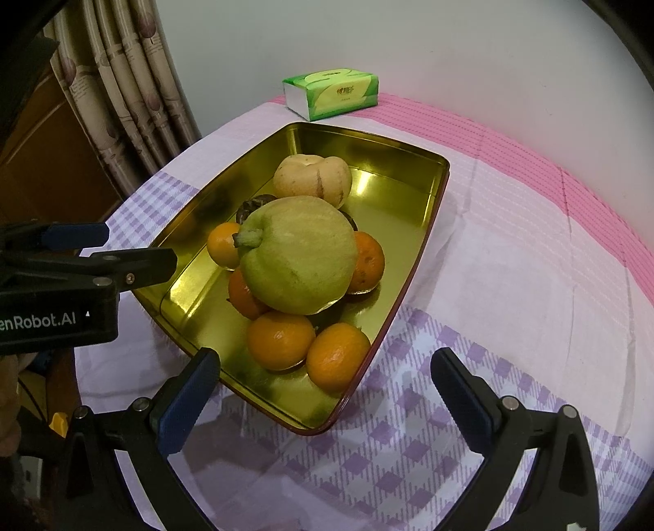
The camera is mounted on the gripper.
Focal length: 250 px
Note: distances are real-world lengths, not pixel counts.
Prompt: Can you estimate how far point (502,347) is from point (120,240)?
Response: 41.5 cm.

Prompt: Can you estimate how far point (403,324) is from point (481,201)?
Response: 17.1 cm.

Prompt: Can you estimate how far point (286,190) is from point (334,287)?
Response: 10.6 cm.

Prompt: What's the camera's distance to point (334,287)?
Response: 12.1 cm.

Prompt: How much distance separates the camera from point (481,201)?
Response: 22.5 cm.

